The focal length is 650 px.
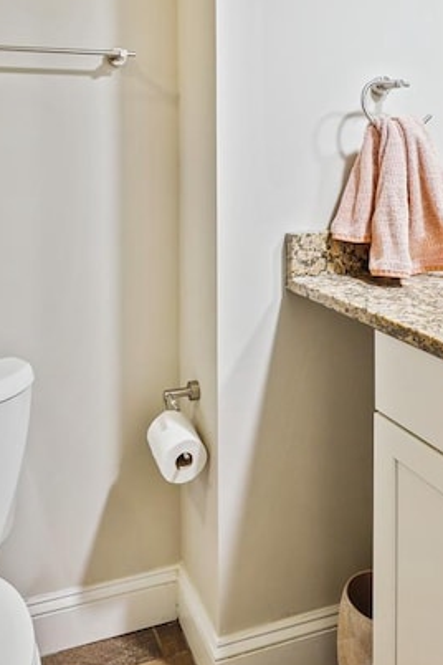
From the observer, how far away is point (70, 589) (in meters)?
1.82

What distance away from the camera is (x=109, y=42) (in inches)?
59.0

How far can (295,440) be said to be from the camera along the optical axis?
1.65 meters

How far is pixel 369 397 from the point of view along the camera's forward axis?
1.71 m

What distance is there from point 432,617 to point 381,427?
0.96 feet

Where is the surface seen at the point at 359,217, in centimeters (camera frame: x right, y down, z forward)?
(31, -27, 147)

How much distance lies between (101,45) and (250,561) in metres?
1.27

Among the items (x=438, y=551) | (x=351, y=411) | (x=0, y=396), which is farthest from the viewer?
(x=351, y=411)

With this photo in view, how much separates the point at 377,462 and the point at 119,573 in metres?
0.88

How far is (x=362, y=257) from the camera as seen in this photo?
1560mm

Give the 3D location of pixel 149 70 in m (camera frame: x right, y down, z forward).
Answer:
(-0.18, -0.67, 1.55)

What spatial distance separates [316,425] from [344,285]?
38cm

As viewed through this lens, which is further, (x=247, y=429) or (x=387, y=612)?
(x=247, y=429)

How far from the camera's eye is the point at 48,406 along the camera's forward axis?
1.69 meters

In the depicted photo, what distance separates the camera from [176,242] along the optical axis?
1705mm

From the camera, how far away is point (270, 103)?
142 centimetres

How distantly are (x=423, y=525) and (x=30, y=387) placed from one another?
0.82 m

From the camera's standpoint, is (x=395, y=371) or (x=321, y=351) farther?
(x=321, y=351)

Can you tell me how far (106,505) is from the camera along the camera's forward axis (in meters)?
1.81

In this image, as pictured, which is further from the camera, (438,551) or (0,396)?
(0,396)

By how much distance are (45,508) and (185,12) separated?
1278mm

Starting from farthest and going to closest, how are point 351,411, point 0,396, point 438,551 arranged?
1. point 351,411
2. point 0,396
3. point 438,551

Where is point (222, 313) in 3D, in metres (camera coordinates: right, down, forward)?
(0.00, -0.06, 1.49)
